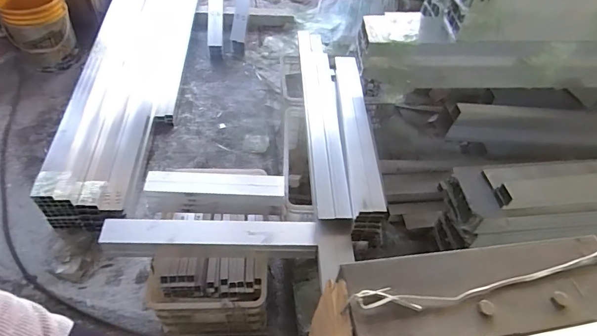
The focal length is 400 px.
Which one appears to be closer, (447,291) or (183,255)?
(447,291)

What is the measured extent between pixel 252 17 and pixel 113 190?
1.389 meters

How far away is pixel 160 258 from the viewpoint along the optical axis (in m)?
1.167

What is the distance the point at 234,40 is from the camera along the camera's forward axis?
2.188 m

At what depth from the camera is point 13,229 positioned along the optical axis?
147.6 centimetres

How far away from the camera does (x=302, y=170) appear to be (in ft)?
5.243

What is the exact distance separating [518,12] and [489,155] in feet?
2.011

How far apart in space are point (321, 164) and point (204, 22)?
1.374 m

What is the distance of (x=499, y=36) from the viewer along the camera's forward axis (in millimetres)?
1250

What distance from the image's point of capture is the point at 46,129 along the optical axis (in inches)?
70.51

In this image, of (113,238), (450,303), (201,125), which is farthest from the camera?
(201,125)

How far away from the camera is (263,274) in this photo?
121.4 centimetres

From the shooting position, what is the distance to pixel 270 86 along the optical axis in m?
2.036

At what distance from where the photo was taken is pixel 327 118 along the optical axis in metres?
1.595

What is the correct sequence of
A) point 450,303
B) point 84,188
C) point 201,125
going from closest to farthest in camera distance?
point 450,303
point 84,188
point 201,125

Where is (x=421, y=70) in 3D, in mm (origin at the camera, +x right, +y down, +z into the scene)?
(416, -329, 1336)

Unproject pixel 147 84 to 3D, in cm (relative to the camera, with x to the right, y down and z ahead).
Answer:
(-85.1, -46.8, 222.6)

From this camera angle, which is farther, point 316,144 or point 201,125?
point 201,125

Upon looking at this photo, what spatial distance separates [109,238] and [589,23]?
5.131 ft

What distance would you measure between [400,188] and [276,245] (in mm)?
616

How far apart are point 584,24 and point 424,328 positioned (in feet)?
3.746

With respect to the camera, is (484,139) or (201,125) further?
(201,125)

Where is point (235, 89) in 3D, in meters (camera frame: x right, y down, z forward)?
(-0.320, -0.402, 2.031)
